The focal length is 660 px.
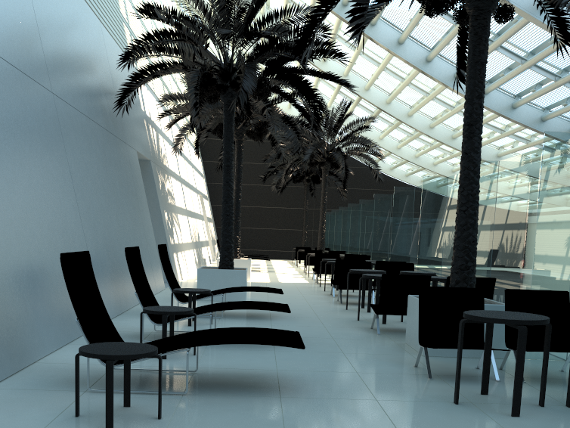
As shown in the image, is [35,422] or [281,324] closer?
[35,422]

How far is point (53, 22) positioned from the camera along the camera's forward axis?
10476 mm

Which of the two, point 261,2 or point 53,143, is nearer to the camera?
point 53,143

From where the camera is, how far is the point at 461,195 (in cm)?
830

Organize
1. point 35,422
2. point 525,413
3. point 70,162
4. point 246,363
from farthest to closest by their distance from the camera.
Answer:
point 70,162 → point 246,363 → point 525,413 → point 35,422

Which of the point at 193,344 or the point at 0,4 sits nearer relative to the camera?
the point at 193,344

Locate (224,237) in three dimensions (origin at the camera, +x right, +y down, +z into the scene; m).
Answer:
(-1.27, 0.49, 13.85)

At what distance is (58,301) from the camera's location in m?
7.64

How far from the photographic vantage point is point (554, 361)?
7.66m

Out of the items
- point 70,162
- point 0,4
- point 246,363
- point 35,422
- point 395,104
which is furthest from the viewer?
point 395,104

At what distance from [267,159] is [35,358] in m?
22.0

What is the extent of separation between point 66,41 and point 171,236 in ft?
27.6

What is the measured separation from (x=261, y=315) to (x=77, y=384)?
663 centimetres

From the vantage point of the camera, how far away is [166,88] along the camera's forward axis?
26.2 meters

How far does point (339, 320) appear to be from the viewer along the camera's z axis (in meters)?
10.9

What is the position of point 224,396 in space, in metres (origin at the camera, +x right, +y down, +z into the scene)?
(-0.51, 1.52, 5.36)

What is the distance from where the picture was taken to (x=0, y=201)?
6.60 m

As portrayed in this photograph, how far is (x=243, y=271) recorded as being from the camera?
13.3 meters

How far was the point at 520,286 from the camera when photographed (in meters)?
9.35

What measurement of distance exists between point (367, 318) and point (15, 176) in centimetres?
630

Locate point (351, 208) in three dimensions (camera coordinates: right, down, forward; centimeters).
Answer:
(247, -18, 2483)

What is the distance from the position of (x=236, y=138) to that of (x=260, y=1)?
6.35 meters

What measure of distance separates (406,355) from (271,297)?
705cm
